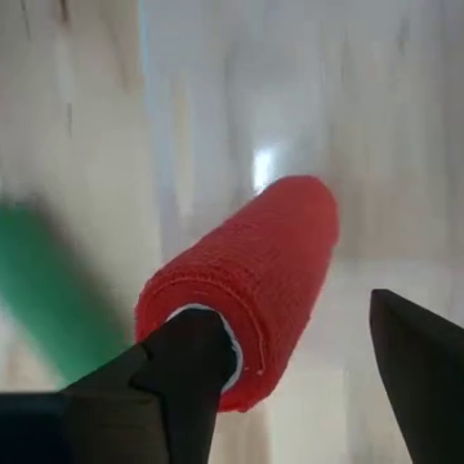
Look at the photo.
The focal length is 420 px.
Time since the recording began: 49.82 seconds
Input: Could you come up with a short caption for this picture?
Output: A gripper reaches into the open end of a roll on a wooden surface.
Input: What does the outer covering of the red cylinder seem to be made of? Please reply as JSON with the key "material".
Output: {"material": "fabric"}
Input: Distance, please: fingertips to the red tube @ <246, 286>. Report lengths in inches.
Output: Around 0.9 inches
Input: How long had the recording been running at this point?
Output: The recording had been running for 49.82 seconds.
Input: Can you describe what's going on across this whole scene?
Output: A red, textured cylinder lies on a pale, shiny surface with a wood-like grain, and a dark gripper finger reaches into its open end. A blurry green object sits off to the left, and another dark finger is visible on the right.
